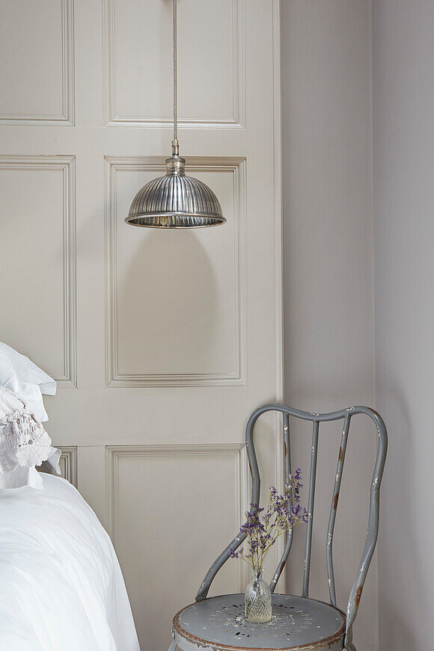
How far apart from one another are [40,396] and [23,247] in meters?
0.47

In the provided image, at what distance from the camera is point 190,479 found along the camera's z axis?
1.81 meters

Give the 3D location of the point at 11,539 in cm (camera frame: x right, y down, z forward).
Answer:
(-34, 35, 106)

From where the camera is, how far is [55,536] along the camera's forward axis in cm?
119

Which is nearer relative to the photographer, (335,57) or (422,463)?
(422,463)

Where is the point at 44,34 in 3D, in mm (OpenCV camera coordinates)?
(-473, -799, 1753)

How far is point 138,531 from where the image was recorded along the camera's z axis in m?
1.79

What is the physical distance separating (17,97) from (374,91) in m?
1.03

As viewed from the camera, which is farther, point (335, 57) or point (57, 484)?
point (335, 57)

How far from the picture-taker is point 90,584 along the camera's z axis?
1.19m

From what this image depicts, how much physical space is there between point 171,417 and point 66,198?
67cm

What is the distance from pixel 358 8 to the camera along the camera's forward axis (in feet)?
6.35

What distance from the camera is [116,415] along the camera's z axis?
1773 mm

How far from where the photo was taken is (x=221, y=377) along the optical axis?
181 centimetres

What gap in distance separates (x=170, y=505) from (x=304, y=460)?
0.42 metres

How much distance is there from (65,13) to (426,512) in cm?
161

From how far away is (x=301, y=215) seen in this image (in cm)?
195

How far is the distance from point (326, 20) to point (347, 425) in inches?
47.1

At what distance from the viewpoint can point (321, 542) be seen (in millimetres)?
1936

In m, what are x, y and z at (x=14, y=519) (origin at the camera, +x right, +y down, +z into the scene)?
(-0.36, 0.35, 1.17)
